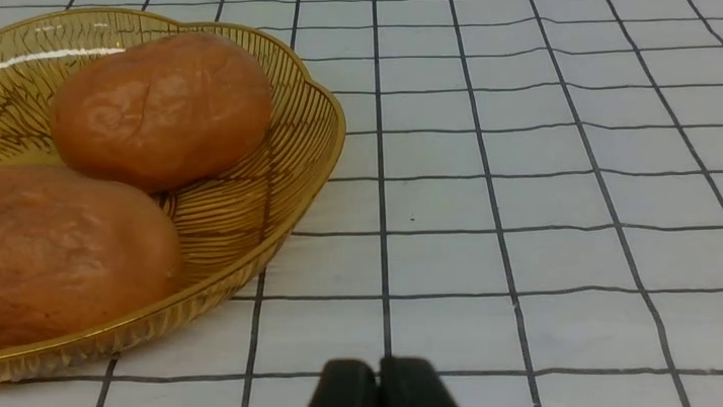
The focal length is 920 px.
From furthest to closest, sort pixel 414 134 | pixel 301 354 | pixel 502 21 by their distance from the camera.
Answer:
pixel 502 21, pixel 414 134, pixel 301 354

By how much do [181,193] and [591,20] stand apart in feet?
0.89

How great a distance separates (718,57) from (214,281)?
326 mm

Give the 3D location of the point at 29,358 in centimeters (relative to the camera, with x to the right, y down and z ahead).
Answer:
(-10.3, 4.8, 28.5)

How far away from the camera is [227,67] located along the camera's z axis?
0.38 metres

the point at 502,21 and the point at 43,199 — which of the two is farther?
the point at 502,21

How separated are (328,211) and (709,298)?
0.16 metres

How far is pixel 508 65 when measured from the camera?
0.50m

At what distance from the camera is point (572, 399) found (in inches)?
12.24

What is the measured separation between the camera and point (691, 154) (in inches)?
16.74

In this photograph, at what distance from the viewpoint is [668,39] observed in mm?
515

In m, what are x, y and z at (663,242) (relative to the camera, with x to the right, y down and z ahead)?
(0.122, 0.016, 0.375)

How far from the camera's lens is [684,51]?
0.50 m

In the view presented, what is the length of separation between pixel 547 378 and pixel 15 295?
178 mm

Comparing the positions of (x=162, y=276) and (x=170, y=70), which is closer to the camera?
(x=162, y=276)

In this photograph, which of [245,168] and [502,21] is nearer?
[245,168]

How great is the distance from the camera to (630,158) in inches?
16.67

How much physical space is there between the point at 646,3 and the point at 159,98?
324 millimetres

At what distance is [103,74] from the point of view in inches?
14.56

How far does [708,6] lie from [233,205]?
32.2 cm

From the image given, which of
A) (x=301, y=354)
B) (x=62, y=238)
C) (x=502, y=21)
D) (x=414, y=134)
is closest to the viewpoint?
(x=62, y=238)

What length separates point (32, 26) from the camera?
44.8 cm

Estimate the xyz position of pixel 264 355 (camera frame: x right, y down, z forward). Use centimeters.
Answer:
(-3.5, 5.5, 32.9)
